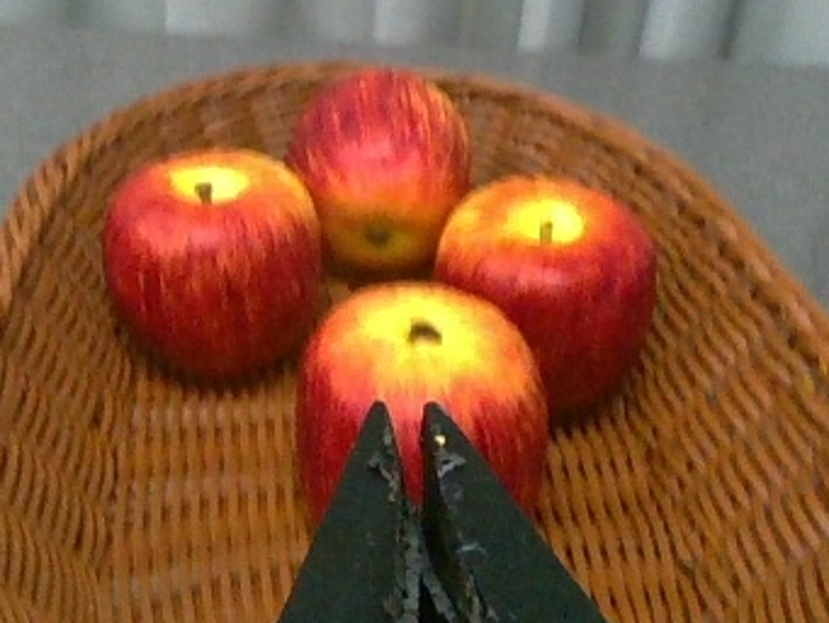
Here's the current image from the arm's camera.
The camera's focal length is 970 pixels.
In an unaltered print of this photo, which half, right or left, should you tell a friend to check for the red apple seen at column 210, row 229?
left
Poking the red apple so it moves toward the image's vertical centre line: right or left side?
left
